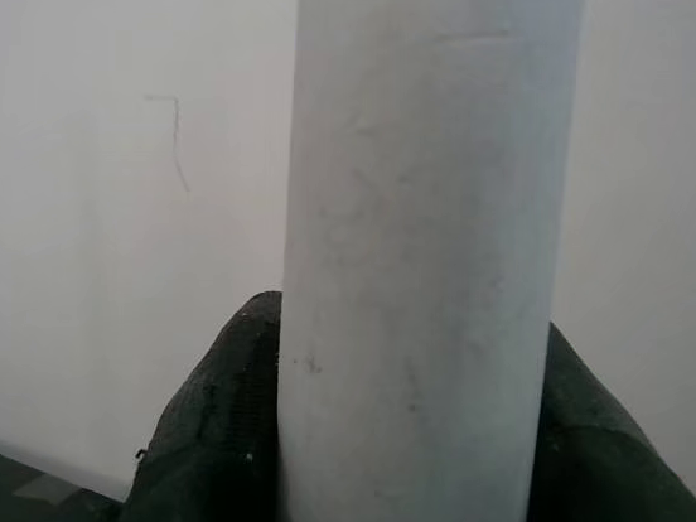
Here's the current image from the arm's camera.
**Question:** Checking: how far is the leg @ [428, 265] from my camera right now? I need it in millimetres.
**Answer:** about 55 mm

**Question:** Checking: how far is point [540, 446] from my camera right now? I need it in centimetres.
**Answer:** about 6.3 cm

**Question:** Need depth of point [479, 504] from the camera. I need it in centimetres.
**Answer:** about 5.9 cm

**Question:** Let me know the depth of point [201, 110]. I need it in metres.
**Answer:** about 0.491 m

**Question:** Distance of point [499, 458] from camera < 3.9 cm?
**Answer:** no

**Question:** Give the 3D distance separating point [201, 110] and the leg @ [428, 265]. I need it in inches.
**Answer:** about 19.0 in

